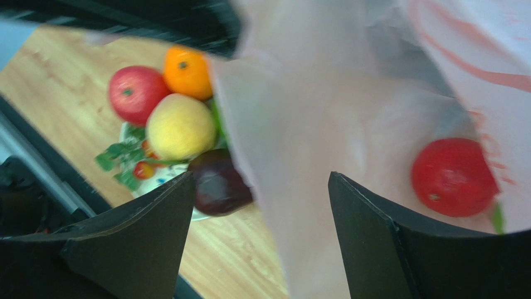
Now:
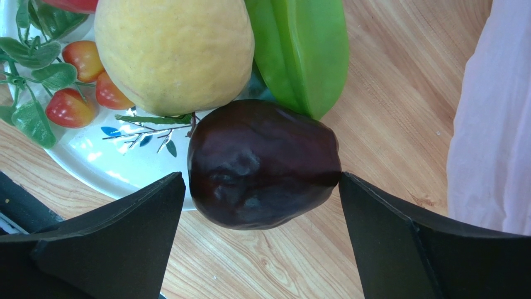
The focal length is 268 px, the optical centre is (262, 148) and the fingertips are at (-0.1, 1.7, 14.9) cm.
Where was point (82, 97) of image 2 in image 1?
[147, 164]
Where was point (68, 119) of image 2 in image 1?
[141, 175]
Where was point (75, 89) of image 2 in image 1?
[144, 161]
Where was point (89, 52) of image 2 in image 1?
[150, 143]
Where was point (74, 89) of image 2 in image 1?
[144, 160]
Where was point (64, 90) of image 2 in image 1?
[140, 162]
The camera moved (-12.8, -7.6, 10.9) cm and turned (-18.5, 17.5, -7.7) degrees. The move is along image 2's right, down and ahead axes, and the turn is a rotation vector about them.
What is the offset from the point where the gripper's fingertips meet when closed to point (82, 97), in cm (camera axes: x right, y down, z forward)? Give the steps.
Match in image 1: (147, 164)
Lens distortion: small
With the camera's turn undone = (147, 164) rotated by (18.5, -17.5, 7.7) degrees = (27, 42)
Parallax in x = 27 - 82 = -55 px
Pixels from centre = 27 - 262 = -235 px
Depth = (focal length * move right - pixels from centre * move ahead) / parallax = (268 * (-12.8) - (-235) * 10.9) / (-55) = (-3430.4 - (-2561.5)) / (-55) = -868.9 / (-55) = 15.8 cm
Right of the camera = (x - centre x) * depth / focal length = (82 - 262) * 15.8 / 268 = -10.6 cm
Down from the camera = (y - centre y) * depth / focal length = (97 - 148) * 15.8 / 268 = -3.0 cm
Offset = (right, down, depth) - fingertips = (-10.6, -3.0, 15.8) - (-0.1, 1.7, 14.9) = (-10.5, -4.7, 0.9) cm
Between the fingers? no
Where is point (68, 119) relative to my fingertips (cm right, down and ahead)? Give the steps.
Match in image 1: (141, 175)
Lens distortion: small
With the camera's turn undone = (141, 175) rotated by (18.5, -17.5, 7.7) degrees = (18, 55)
Parallax in y = 55 - 119 = -64 px
Pixels from centre = 55 - 148 = -93 px
Depth = (focal length * move down - pixels from centre * move ahead) / parallax = (268 * (-7.6) - (-93) * 10.9) / (-64) = (-2036.8 - (-1013.7)) / (-64) = -1023.1 / (-64) = 16.0 cm
Right of the camera ~ -11.7 cm
Down from the camera ~ -1.8 cm
Offset = (right, down, depth) - fingertips = (-11.7, -1.8, 16.0) - (-0.1, 1.7, 14.9) = (-11.6, -3.5, 1.1) cm
Between the fingers? no
